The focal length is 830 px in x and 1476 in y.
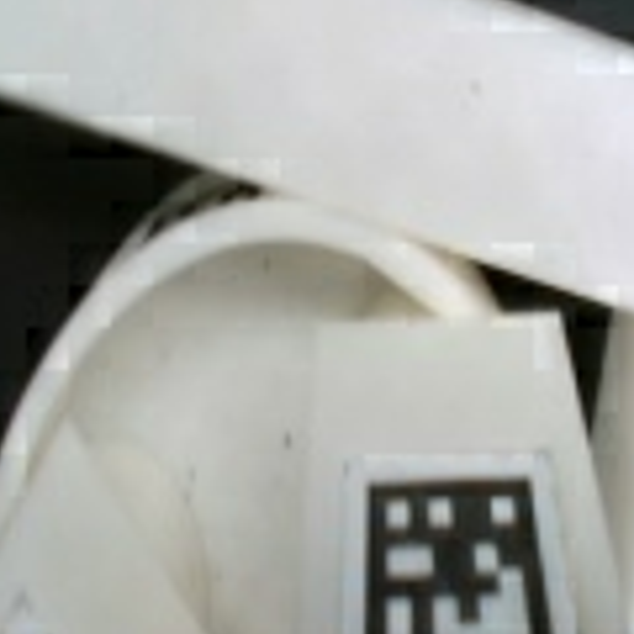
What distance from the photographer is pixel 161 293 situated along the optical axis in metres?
0.14

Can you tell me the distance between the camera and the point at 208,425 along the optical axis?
146 millimetres

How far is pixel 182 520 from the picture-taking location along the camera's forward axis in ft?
0.48

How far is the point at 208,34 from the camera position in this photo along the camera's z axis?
0.11 metres

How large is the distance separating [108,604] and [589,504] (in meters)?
0.07

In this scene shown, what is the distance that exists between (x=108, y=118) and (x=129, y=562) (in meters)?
0.04

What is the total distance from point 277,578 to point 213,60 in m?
0.06

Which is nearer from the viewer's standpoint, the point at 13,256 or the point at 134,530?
the point at 134,530

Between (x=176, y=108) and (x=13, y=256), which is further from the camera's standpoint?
(x=13, y=256)

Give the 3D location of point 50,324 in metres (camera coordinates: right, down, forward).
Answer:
(-0.047, 0.001, 0.156)

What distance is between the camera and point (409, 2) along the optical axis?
0.371 ft

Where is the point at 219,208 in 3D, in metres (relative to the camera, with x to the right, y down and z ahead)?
(-0.014, -0.008, 0.120)

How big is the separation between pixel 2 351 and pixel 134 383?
0.094ft

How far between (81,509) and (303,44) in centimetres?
5.0

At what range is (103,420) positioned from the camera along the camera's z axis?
0.14 m

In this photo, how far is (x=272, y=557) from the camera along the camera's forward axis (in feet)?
0.49

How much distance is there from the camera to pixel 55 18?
0.377ft

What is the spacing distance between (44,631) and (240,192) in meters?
0.04

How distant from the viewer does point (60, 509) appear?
0.12m

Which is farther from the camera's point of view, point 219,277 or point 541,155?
point 219,277

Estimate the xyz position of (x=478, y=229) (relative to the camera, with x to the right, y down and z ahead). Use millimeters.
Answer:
(23, -7, 118)
